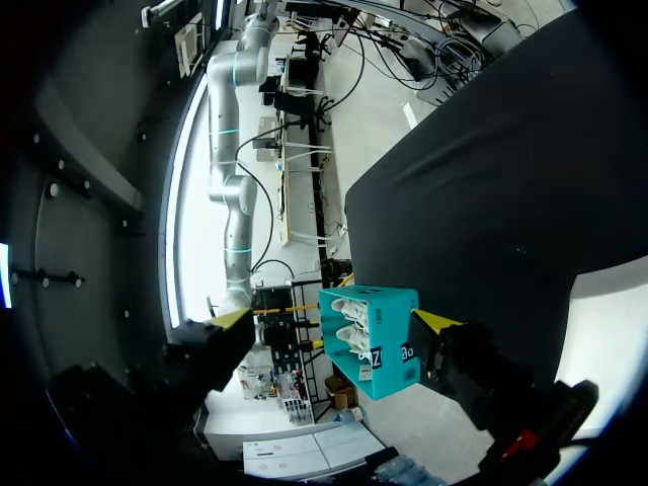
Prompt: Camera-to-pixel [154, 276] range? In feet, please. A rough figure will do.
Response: Approx. 8 feet.

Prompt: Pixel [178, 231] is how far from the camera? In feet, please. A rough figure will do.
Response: Approx. 9 feet.

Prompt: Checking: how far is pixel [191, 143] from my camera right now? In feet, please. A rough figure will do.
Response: Approx. 10 feet.

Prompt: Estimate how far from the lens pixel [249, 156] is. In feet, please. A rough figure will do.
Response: Approx. 11 feet.

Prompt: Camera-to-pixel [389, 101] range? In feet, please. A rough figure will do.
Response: Approx. 5 feet.

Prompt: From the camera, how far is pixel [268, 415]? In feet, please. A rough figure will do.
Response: Approx. 9 feet.

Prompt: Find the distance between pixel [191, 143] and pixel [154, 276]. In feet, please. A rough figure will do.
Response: Approx. 8 feet.

